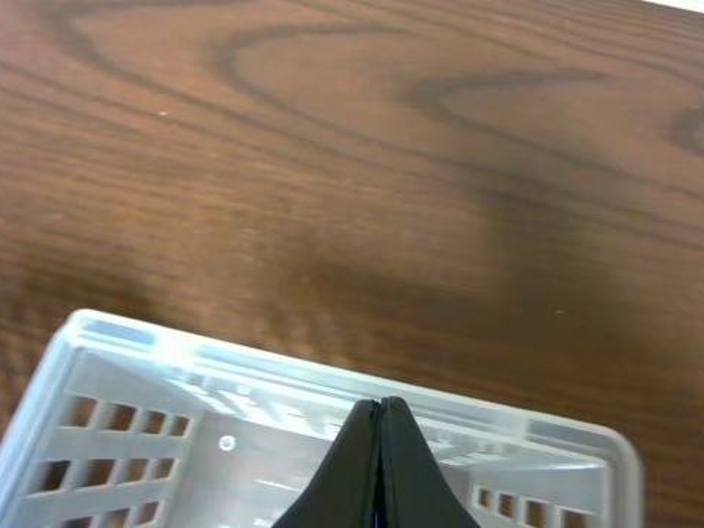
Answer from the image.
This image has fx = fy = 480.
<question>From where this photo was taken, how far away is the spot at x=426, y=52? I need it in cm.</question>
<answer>The spot at x=426, y=52 sits about 25.2 centimeters away.</answer>
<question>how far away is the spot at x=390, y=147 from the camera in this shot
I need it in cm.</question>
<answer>Around 22.9 centimeters.</answer>
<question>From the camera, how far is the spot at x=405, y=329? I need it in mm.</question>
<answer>Its depth is about 196 millimeters.</answer>
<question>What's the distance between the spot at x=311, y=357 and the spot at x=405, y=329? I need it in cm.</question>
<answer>My estimate is 4.0 centimeters.</answer>
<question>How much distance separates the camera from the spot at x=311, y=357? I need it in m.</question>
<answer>Close to 0.191 meters.</answer>
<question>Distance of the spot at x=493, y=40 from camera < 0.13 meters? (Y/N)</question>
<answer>N</answer>
